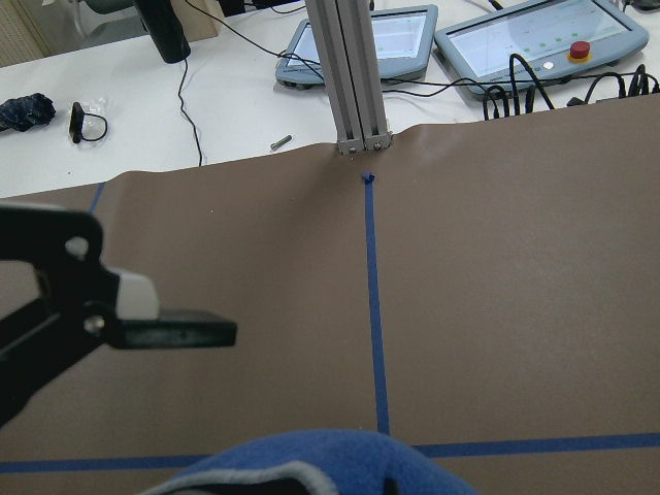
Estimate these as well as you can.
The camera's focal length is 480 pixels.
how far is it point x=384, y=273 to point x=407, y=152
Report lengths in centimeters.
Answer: 18.8 cm
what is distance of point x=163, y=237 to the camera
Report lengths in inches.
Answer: 24.1 in
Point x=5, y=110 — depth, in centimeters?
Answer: 104.4 cm
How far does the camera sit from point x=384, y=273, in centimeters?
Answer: 50.6 cm
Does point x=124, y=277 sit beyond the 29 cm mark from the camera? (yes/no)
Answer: no
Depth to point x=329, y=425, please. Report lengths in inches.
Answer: 16.5 in
